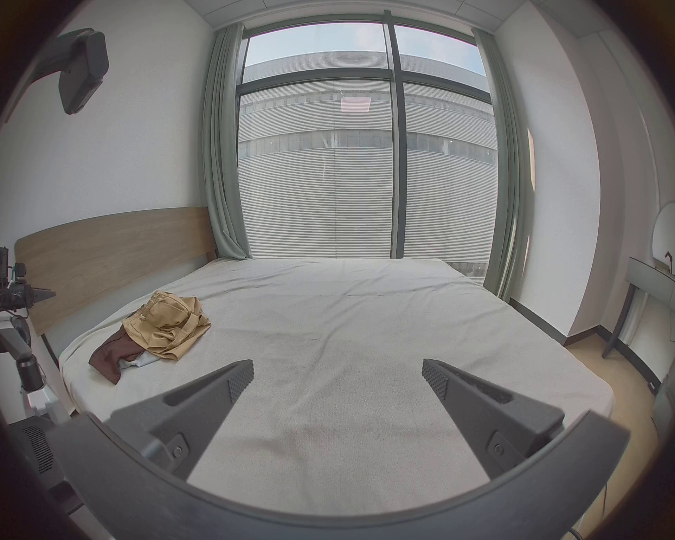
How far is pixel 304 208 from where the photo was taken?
150.4cm

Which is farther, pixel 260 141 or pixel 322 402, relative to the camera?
pixel 260 141

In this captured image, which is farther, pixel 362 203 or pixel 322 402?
pixel 362 203

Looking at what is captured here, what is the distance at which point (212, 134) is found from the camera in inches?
43.06

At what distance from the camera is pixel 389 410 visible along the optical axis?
29.9cm

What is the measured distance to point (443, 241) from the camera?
56.53 inches

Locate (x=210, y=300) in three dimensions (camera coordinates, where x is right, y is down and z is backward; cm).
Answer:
(-59.4, 14.2, -74.3)

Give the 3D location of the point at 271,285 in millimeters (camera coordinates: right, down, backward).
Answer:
(-350, 79, -935)

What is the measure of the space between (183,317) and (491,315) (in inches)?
44.95

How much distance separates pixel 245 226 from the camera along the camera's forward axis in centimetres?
155.5

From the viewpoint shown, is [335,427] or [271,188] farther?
[271,188]

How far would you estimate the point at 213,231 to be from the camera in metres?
1.344

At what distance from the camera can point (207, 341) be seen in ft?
1.598

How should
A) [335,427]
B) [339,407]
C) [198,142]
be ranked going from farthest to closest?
1. [198,142]
2. [339,407]
3. [335,427]

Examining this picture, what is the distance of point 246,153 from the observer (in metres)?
1.368

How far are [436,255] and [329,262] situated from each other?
0.938 m

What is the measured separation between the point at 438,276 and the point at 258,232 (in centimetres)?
150.0

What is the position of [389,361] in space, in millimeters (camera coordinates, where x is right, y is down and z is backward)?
(135, 235, -432)

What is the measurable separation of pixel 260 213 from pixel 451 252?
5.737ft

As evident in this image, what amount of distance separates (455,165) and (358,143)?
84.4 centimetres

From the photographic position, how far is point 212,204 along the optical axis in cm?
127.4

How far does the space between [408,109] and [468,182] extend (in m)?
0.801

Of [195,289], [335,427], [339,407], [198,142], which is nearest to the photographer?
[335,427]
